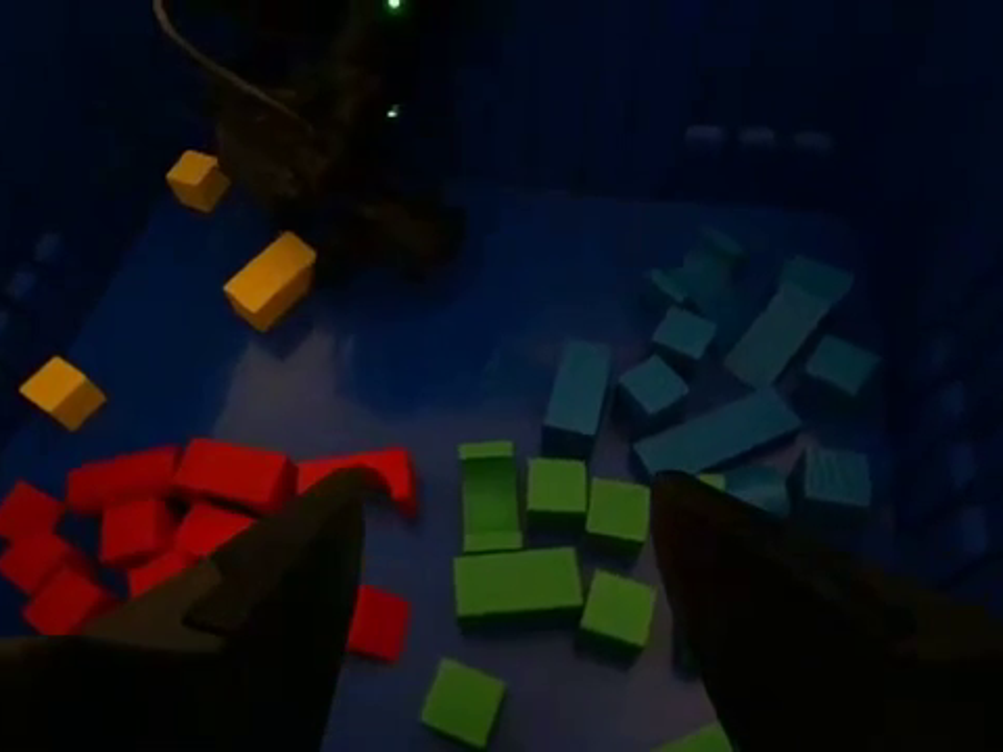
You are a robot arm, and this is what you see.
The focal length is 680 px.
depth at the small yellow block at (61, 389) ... 41.0 cm
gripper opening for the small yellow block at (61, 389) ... 4.0 cm
